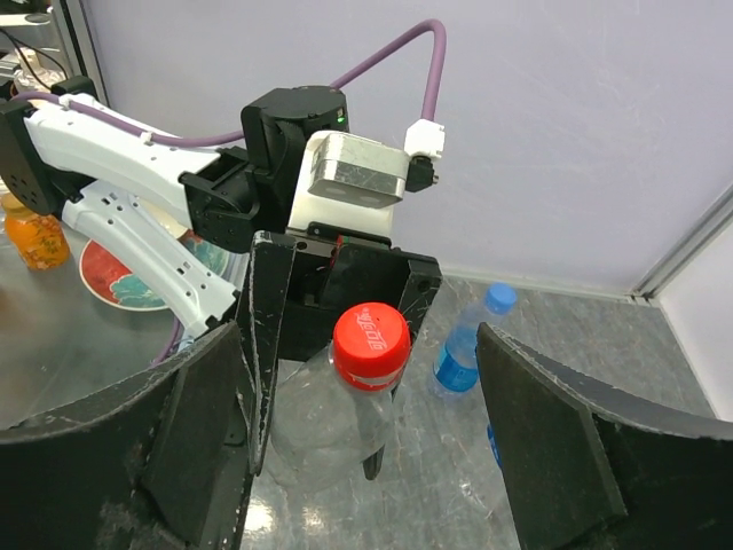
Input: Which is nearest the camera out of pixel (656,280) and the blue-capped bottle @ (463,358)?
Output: That would be the blue-capped bottle @ (463,358).
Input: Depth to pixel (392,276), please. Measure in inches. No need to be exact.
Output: Approximately 10 in.
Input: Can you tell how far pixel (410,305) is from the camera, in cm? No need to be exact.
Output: It's about 26 cm away.
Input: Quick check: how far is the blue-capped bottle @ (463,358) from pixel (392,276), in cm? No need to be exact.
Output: Looks like 34 cm.
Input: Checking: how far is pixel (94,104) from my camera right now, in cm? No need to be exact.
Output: Estimated at 41 cm.
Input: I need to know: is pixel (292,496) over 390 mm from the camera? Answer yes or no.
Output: Yes
